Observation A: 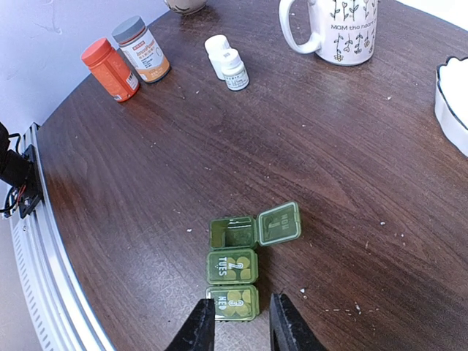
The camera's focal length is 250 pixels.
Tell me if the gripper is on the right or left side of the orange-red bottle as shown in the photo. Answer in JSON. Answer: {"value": "right"}
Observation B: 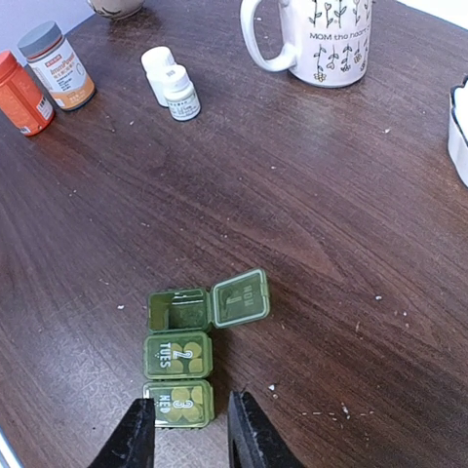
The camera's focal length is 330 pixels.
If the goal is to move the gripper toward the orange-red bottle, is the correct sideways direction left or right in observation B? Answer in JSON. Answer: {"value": "left"}
